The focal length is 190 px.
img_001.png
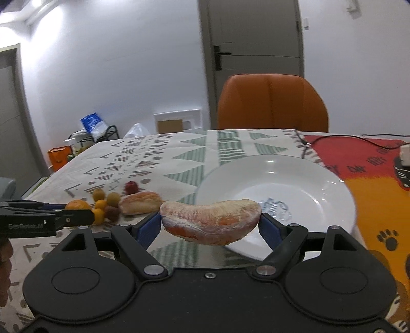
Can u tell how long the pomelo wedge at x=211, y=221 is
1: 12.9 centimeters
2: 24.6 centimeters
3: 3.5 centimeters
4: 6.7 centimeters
4
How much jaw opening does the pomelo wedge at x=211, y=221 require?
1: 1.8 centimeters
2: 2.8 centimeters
2
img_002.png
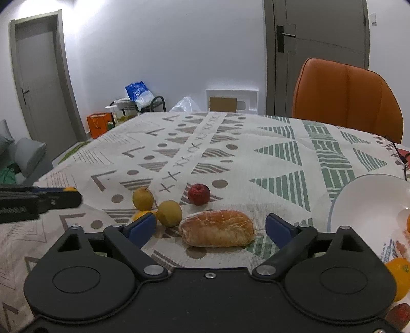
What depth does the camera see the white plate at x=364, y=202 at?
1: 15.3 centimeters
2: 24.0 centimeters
1
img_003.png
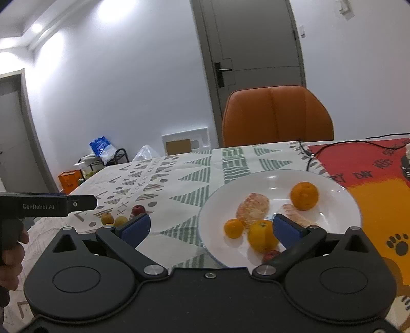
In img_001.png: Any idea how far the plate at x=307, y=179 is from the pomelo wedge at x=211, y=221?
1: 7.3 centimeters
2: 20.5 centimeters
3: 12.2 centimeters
2
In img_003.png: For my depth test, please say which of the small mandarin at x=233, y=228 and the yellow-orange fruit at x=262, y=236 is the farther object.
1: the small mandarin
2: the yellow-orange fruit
1
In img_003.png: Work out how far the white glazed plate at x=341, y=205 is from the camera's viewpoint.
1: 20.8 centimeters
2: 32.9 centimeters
1
